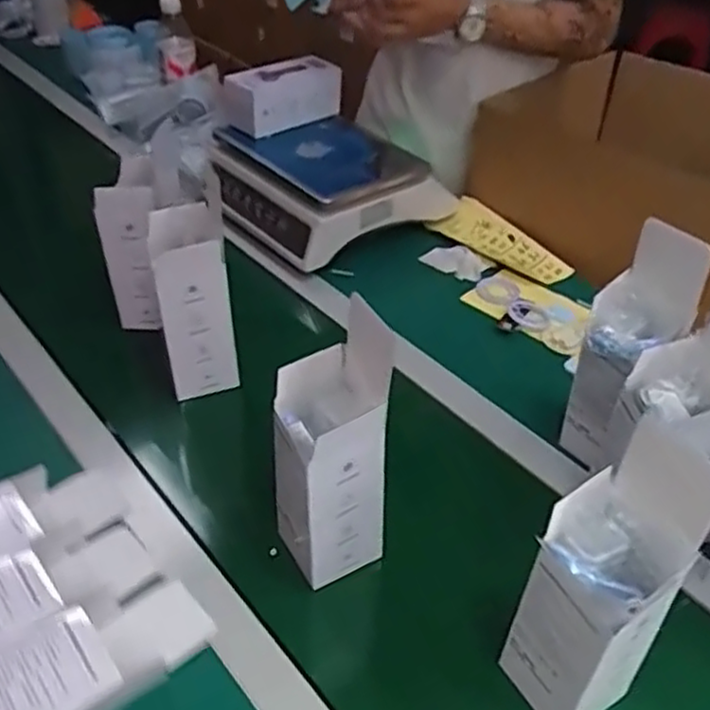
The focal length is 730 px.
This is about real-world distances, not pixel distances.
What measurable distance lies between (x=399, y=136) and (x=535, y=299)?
1.371 ft

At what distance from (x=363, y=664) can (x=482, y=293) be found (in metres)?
0.477

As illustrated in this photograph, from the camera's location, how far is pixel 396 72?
3.518ft

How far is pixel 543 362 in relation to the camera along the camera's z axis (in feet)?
2.963

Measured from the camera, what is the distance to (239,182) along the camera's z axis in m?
1.062

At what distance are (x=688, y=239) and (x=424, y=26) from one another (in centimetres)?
56.3

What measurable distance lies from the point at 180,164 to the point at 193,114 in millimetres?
160

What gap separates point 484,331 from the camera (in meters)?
0.934

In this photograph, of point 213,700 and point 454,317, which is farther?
point 454,317

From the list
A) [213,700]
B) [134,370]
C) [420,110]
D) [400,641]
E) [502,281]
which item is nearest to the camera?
[213,700]

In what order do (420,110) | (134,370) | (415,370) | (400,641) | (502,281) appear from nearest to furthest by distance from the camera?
(400,641), (415,370), (134,370), (502,281), (420,110)

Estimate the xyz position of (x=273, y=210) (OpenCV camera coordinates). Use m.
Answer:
(-0.114, -0.202, 1.017)

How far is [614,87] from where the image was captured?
4.103 feet

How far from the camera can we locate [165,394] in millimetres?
916

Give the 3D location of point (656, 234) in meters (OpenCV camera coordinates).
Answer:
(0.259, -0.104, 0.624)

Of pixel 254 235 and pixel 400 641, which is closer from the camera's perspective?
pixel 400 641

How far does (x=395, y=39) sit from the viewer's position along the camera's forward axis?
997 mm

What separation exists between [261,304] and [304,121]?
1.002 feet

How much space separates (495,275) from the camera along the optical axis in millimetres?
1006

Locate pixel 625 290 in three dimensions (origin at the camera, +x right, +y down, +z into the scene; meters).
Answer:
(0.238, -0.057, 0.640)

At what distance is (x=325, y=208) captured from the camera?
93.1 cm

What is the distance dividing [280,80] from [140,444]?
554 mm

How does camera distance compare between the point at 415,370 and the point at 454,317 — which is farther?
the point at 454,317
